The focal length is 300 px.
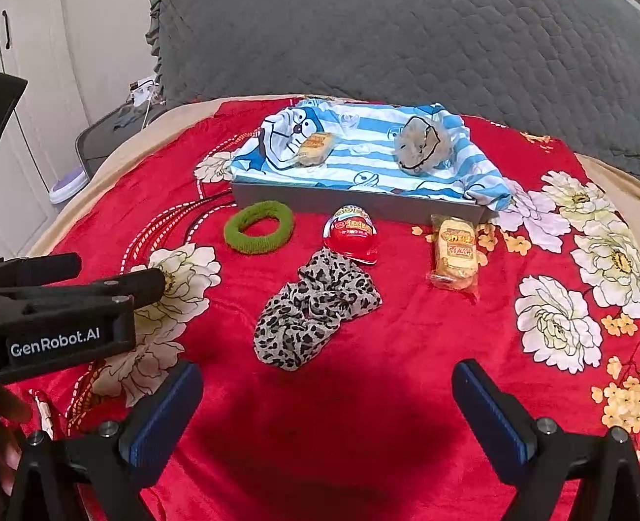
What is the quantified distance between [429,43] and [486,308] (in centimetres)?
64.2

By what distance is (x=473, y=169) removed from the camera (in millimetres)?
336

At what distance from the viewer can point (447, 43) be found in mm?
531

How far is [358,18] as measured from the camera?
21.40 inches

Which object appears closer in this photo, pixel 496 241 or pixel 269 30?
pixel 496 241

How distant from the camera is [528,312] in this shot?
230 millimetres

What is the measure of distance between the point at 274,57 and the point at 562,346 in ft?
2.666

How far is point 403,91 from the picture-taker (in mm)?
636

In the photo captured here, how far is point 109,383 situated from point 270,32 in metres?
0.791

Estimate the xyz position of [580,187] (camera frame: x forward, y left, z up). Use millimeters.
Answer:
(356, -435, 131)

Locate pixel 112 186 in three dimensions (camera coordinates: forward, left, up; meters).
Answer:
(0.418, 0.355, 0.130)

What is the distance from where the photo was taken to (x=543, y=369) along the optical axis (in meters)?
0.190

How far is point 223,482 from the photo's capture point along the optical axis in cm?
15.9

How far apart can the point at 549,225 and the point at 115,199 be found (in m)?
0.620

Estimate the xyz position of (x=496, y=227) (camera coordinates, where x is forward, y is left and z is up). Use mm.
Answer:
(296, -197, 39)

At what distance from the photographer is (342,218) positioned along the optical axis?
0.960 feet

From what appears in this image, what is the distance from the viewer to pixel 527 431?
0.195ft

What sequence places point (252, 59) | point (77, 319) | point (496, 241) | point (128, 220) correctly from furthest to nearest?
point (252, 59) > point (128, 220) > point (496, 241) > point (77, 319)

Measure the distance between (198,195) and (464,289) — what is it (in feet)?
1.100

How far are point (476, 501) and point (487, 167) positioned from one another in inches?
13.63

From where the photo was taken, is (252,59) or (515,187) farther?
(252,59)

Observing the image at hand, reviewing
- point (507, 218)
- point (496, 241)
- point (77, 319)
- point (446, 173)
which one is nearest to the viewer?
point (77, 319)

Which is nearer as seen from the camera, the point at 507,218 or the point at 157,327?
the point at 157,327
